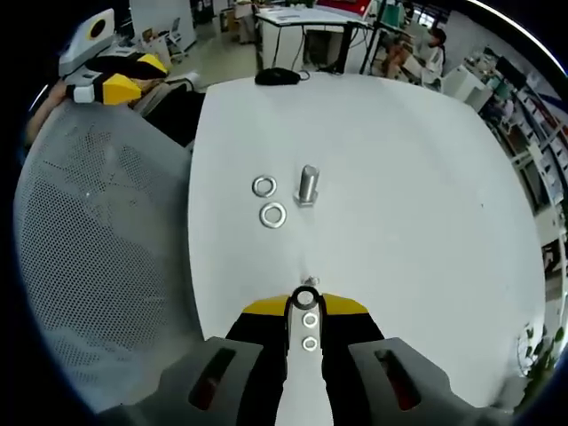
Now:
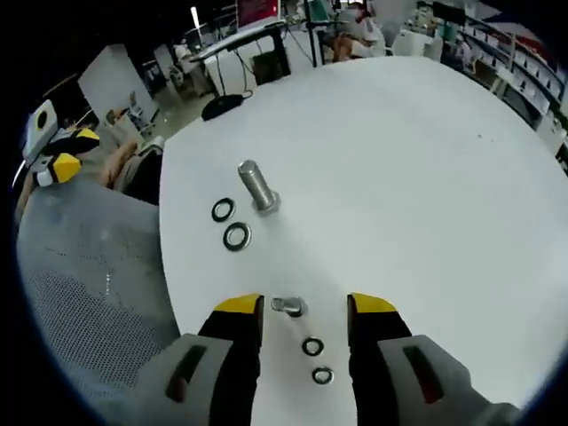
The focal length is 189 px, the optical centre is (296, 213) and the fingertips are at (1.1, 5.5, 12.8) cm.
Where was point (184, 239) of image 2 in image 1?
[217, 199]
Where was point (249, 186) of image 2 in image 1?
[303, 184]
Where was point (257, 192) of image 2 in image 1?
[306, 190]
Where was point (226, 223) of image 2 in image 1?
[264, 200]
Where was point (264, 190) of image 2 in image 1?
[311, 190]
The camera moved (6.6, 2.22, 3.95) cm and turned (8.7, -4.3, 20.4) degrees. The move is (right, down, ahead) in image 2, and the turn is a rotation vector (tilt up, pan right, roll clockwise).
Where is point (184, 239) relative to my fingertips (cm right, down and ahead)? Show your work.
Same point in image 1: (217, 199)
Lens distortion: too large to triangulate
Estimated depth: about 22.9 cm
Right of the camera: about -15.8 cm
Down from the camera: about 3.6 cm
Offset = (right, down, depth) - fingertips = (-15.8, 3.6, 22.9) - (1.1, 5.5, 12.8) = (-16.9, -1.9, 10.1) cm
Between the fingers? no
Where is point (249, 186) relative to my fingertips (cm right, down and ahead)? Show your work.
Same point in image 1: (303, 184)
Lens distortion: small
With the camera's turn undone = (303, 184) rotated by (-8.7, 4.3, -20.4) degrees = (311, 209)
Shift in x = 311 - 249 = 62 px
Pixels from centre = 311 - 296 = 15 px
Depth = (focal length * move right - pixels from centre * move ahead) / shift = (189 * 6.6 - 15 * 3.95) / 62 = (1247.4 - 59.25) / 62 = 1188.15 / 62 = 19.2 cm
Right of the camera = (x - centre x) * depth / focal length = (249 - 296) * 19.2 / 189 = -4.8 cm
Down from the camera = (y - centre y) * depth / focal length = (186 - 213) * 19.2 / 189 = -2.7 cm
Offset = (right, down, depth) - fingertips = (-4.8, -2.7, 19.2) - (1.1, 5.5, 12.8) = (-5.9, -8.2, 6.4) cm
Between the fingers? no
